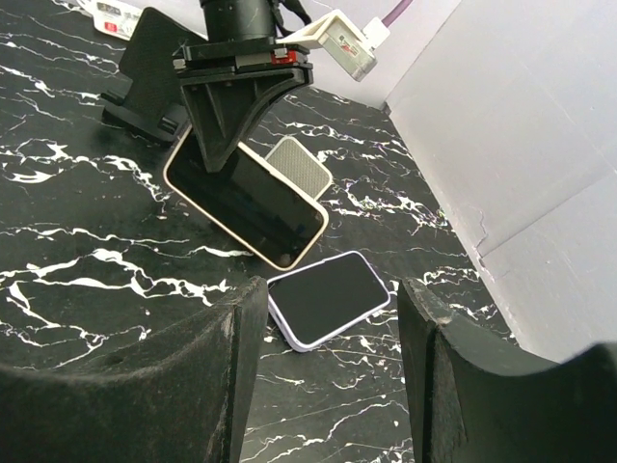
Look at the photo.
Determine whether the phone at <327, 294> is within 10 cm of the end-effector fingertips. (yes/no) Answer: no
